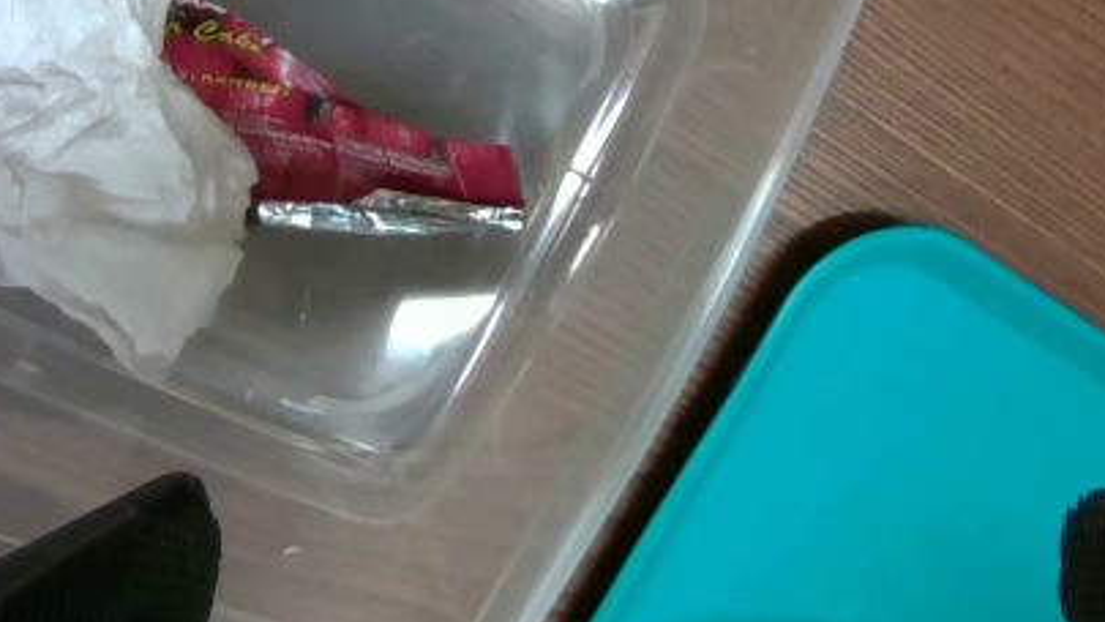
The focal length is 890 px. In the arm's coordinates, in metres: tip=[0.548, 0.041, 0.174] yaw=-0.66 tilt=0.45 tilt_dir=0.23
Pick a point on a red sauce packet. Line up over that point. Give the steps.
Red sauce packet: at (358, 175)
Where the gripper would land: (468, 259)
Error right in the picture ≈ -0.030 m
Error up in the picture ≈ 0.027 m
Picture right, in the arm's axes = (cos(yaw), sin(yaw)) = (cos(-0.66), sin(-0.66)) = (0.790, -0.613)
Picture up, in the arm's axes = (-sin(yaw), cos(yaw)) = (0.613, 0.790)
Move = error right × picture right + error up × picture up = -0.030 × (0.790, -0.613) + 0.027 × (0.613, 0.790) = (-0.007, 0.040) m
Target = tip + move = (0.548, 0.041) + (-0.007, 0.040) = (0.541, 0.081) m
Distance to move = √((-0.007)² + 0.040²) = 0.041 m
Lined up before the move (within 0.02 m)? 0.041 ≥ 0.02, so no
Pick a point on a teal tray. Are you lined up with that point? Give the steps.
Teal tray: at (844, 563)
Where the gripper would land: (468, 259)
Error right in the picture ≈ 0.129 m
Error up in the picture ≈ -0.114 m
Picture right, in the arm's axes = (cos(yaw), sin(yaw)) = (cos(-0.66), sin(-0.66)) = (0.790, -0.613)
Picture up, in the arm's axes = (-sin(yaw), cos(yaw)) = (0.613, 0.790)
Move = error right × picture right + error up × picture up = 0.129 × (0.790, -0.613) + (-0.114) × (0.613, 0.790) = (0.032, -0.169) m
Target = tip + move = (0.548, 0.041) + (0.032, -0.169) = (0.580, -0.128) m
Distance to move = √(0.032² + (-0.169)²) = 0.172 m
Lined up (within 0.02 m)? 0.172 ≥ 0.02, so no
